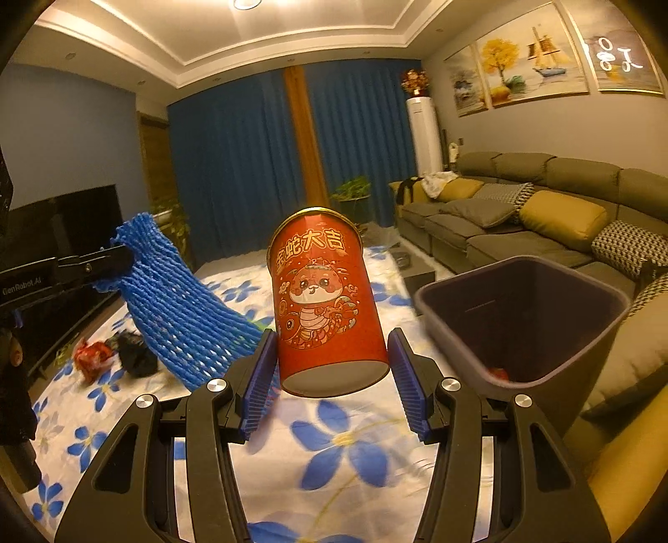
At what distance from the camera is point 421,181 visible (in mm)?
2535

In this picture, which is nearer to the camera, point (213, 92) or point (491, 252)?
point (491, 252)

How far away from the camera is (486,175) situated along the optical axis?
200.1cm

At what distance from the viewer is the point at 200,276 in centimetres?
279.5

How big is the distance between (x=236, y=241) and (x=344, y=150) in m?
1.839

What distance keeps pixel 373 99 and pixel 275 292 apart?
138.55 inches

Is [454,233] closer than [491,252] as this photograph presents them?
No

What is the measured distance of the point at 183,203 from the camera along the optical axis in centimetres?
297.0

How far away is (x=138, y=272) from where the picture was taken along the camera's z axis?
139 mm

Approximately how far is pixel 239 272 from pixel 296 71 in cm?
321.1

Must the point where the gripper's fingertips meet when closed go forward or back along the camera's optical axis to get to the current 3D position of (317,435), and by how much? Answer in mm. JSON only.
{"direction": "forward", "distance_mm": 75}

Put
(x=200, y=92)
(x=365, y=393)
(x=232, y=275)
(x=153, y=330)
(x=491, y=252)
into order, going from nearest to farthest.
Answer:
1. (x=153, y=330)
2. (x=365, y=393)
3. (x=232, y=275)
4. (x=491, y=252)
5. (x=200, y=92)

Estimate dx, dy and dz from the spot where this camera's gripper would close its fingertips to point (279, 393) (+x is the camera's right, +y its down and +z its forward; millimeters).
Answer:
(-59, 96, 130)

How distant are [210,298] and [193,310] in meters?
0.017

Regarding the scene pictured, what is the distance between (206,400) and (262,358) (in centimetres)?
3.0

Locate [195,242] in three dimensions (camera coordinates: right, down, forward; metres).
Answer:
(-1.877, -0.425, 3.172)

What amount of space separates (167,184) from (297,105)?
6.304 ft

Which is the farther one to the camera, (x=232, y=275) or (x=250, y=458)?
(x=232, y=275)

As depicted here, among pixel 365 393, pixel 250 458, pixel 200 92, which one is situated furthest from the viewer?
pixel 200 92

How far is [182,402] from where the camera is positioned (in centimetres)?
6.8

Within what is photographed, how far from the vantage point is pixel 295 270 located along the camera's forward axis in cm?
11.7

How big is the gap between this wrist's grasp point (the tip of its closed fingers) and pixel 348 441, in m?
0.131

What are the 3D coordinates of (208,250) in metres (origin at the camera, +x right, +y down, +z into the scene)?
(-1.695, -0.309, 3.237)

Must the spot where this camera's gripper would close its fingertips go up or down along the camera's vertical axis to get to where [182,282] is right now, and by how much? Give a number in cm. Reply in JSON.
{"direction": "up", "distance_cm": 3.0}

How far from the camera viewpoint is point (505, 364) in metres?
0.343

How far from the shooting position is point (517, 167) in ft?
5.070

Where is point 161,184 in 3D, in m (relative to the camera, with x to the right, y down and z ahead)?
(-2.083, -1.083, 2.502)
